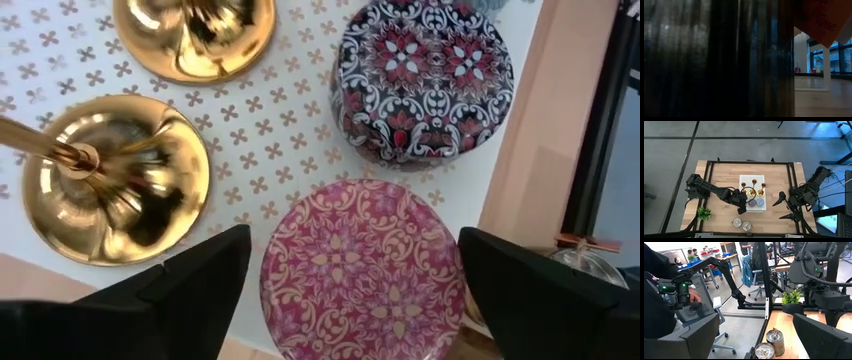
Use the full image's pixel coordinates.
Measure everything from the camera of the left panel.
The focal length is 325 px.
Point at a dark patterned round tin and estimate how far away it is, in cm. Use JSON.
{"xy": [425, 81], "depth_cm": 10.4}
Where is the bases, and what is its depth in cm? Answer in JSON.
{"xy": [114, 190], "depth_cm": 11.5}
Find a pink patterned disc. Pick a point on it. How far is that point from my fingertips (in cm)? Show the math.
Where the fingertips would meet: at (353, 239), depth: about 11.0 cm
Pink patterned disc: at (365, 265), depth: about 9.3 cm
Forward = object depth - fingertip depth = 9.3 - 11.0 = -1.7 cm
Right of the fingertips: about 0.2 cm
Down from the fingertips: about 0.5 cm
Distance = sqrt(forward^2 + right^2 + down^2) = sqrt((-1.7)^2 + 0.2^2 + 0.5^2) = 1.8 cm
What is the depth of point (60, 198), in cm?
11.5
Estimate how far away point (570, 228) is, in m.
0.32
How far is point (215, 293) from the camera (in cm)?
8.2
